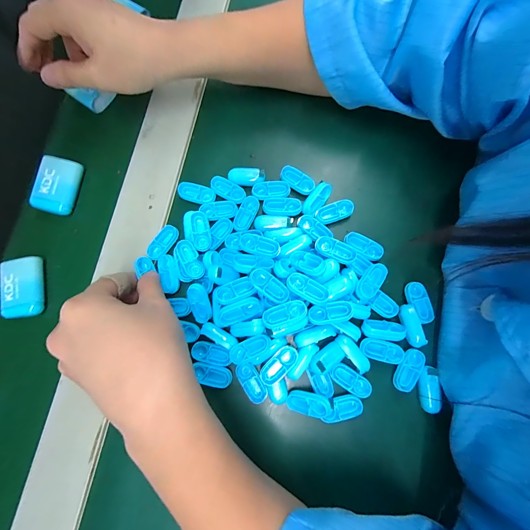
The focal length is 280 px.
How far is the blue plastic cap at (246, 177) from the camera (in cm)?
25.8
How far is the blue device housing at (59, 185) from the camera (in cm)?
26.9
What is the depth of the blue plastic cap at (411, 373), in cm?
22.2
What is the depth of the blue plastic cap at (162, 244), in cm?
24.8
